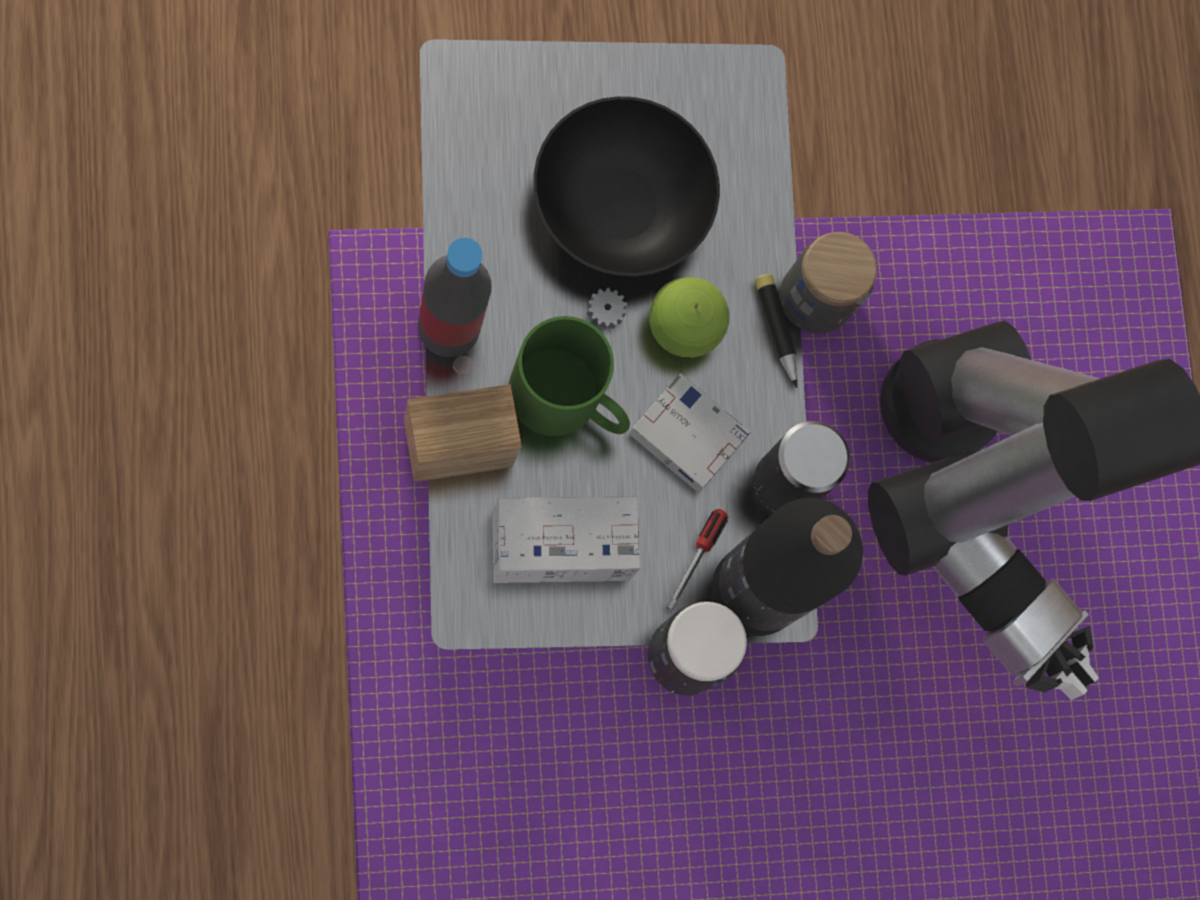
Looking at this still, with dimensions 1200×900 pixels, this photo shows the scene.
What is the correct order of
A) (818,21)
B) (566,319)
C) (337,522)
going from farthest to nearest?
(818,21), (337,522), (566,319)

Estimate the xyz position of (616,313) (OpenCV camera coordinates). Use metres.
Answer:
(0.016, -0.130, 2.049)

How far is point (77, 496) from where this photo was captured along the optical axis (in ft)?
9.387

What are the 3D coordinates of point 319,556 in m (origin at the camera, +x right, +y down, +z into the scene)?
(-0.378, 0.143, 2.885)

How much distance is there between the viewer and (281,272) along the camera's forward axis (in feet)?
9.715

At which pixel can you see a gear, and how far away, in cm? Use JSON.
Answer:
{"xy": [609, 303], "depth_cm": 205.0}

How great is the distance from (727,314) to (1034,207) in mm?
1236

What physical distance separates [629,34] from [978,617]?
1422 mm

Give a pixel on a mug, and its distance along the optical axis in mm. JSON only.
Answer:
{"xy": [564, 378], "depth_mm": 2040}

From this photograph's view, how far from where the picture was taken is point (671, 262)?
6.648ft

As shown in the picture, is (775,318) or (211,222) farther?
(211,222)

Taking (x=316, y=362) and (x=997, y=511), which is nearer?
(x=997, y=511)

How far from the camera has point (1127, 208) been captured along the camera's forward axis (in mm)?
3143

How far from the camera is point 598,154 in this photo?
6.847 feet

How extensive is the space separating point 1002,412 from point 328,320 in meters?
1.337

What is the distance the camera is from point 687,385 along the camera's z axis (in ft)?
6.664

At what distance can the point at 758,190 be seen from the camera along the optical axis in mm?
2109

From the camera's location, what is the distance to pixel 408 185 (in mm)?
3011

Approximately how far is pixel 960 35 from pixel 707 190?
1243mm
